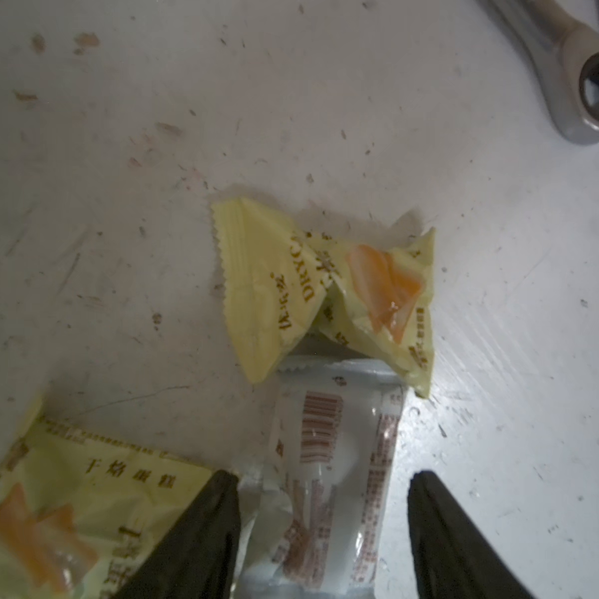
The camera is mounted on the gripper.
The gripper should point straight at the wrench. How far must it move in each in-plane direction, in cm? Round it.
10 to the right; 10 up
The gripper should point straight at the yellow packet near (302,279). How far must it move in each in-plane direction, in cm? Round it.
1 to the left; 5 up
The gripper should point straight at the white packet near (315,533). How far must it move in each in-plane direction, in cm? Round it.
0 to the left; 2 down
